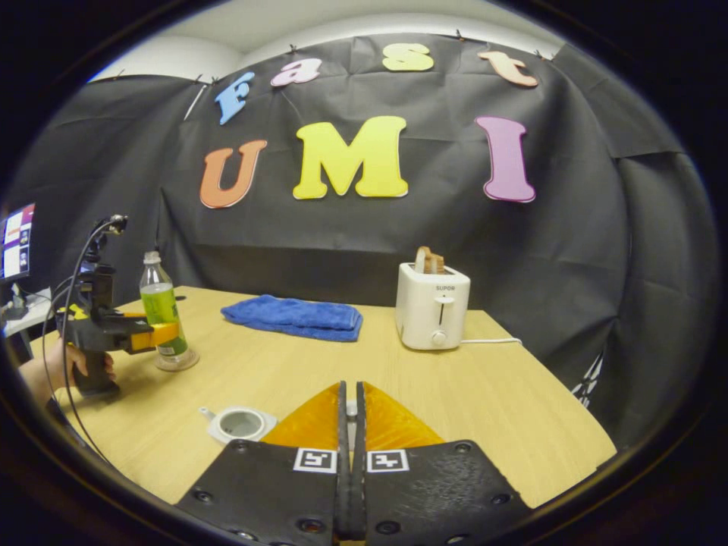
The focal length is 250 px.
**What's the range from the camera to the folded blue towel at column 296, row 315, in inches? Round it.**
23

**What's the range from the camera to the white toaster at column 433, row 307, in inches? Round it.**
17

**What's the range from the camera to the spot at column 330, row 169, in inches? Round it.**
27

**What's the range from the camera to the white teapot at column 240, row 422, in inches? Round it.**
7

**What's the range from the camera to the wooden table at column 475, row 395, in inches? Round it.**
12

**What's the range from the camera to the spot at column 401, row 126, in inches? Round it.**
24

